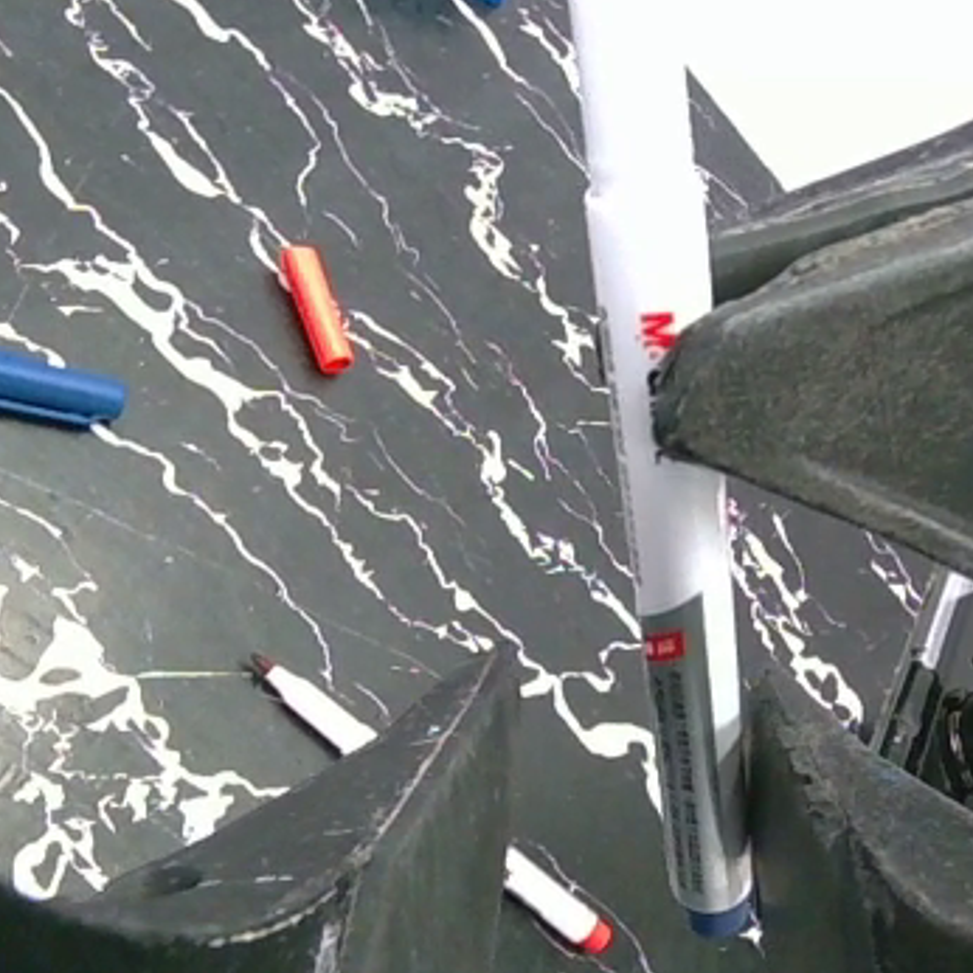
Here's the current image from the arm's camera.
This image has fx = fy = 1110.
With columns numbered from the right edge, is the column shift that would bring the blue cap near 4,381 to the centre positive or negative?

negative

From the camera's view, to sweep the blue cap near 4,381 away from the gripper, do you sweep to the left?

yes

